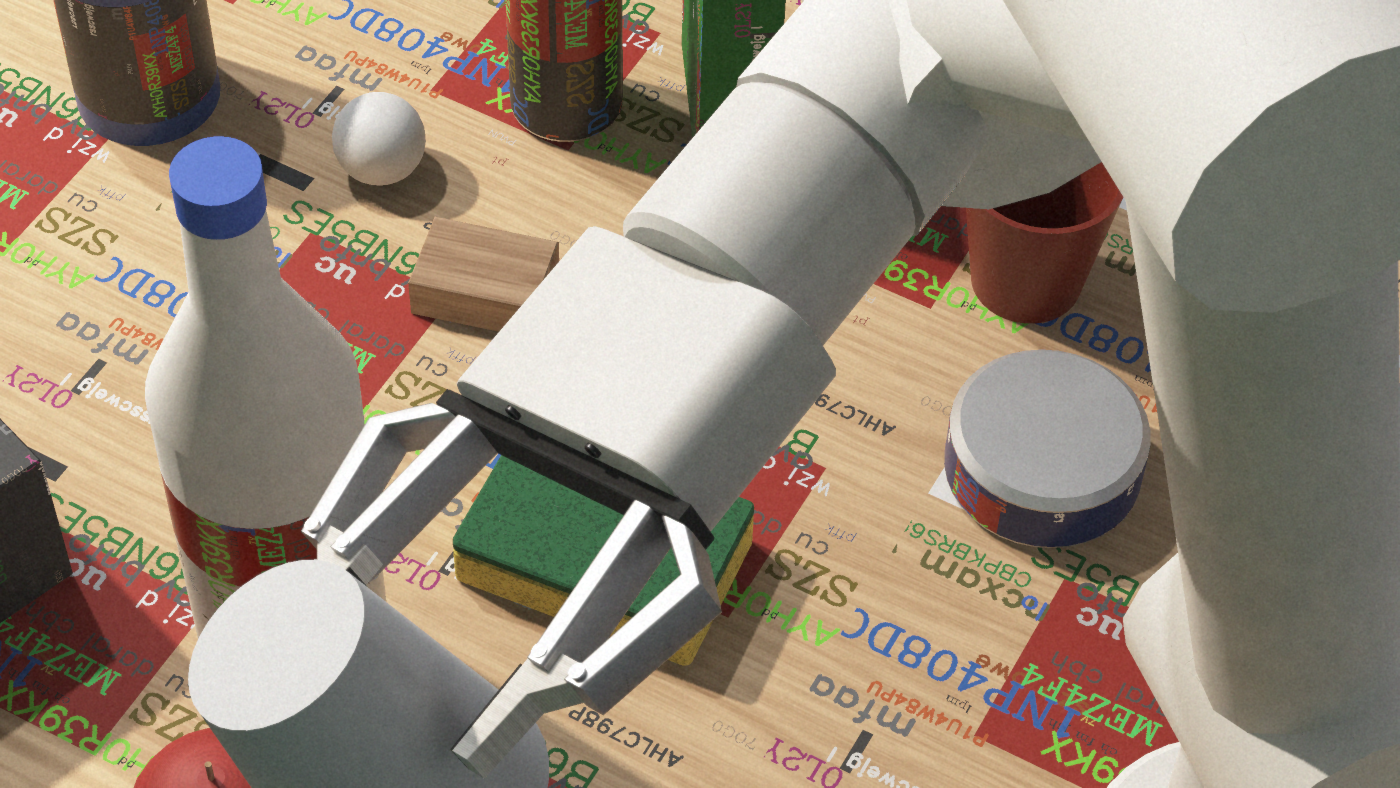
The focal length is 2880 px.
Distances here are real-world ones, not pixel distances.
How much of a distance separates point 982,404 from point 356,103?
32.0 cm

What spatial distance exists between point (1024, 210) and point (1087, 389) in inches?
4.52

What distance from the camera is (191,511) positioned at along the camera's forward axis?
1039 millimetres

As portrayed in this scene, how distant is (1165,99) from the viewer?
64.6cm

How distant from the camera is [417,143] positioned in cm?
131.0

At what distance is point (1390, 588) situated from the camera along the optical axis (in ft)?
2.906

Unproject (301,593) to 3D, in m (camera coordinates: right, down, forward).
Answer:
(-0.104, 0.052, 0.751)

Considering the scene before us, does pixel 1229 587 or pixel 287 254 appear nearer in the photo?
pixel 1229 587

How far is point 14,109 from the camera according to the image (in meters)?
1.355

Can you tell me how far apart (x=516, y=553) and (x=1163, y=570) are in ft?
0.989

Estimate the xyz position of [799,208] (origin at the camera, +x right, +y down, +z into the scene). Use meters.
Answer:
(0.027, -0.051, 0.793)

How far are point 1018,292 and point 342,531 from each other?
0.514 m

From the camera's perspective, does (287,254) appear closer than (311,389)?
No

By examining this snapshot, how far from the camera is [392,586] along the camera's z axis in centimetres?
119.9

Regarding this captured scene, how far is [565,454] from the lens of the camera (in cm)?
79.1

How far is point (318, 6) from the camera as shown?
1.400 meters

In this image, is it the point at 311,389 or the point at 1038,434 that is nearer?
the point at 311,389
